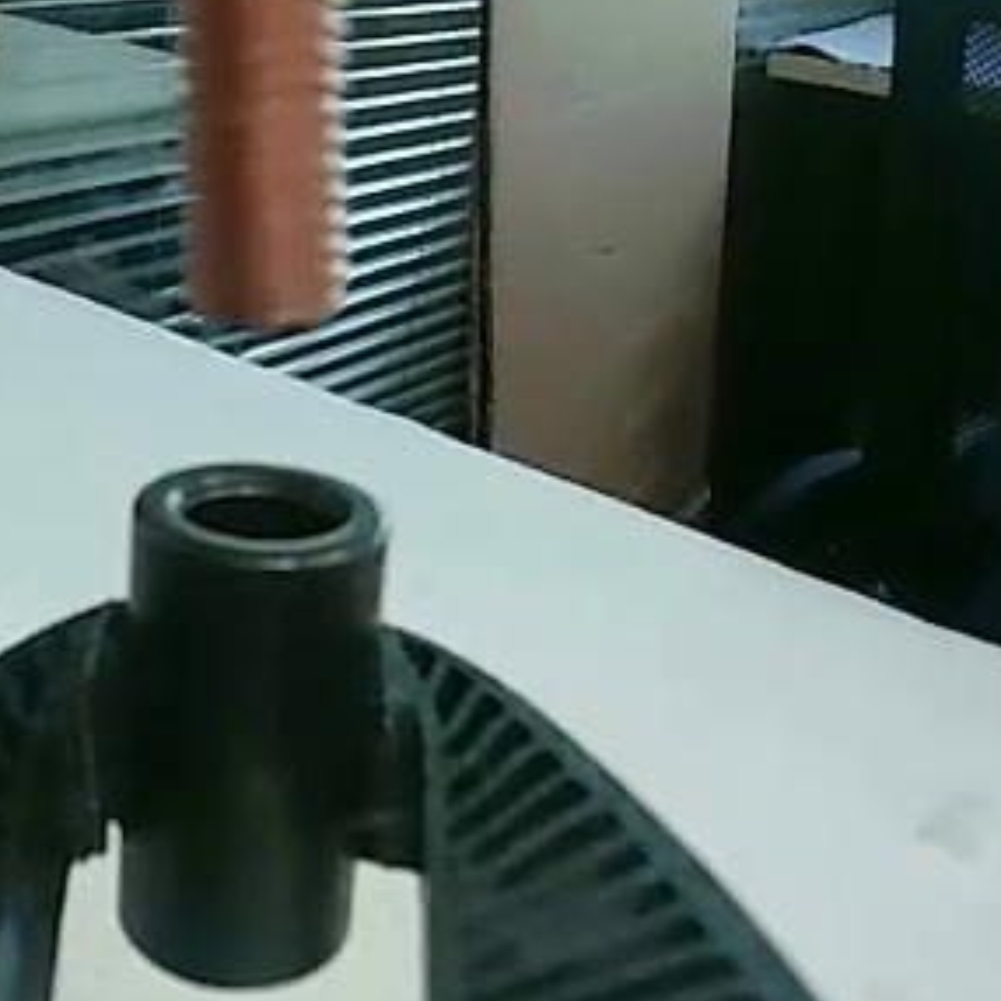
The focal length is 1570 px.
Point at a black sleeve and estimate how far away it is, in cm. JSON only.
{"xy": [257, 764], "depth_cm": 12.7}
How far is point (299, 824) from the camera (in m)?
0.13
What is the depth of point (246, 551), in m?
0.13
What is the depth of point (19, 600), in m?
0.46
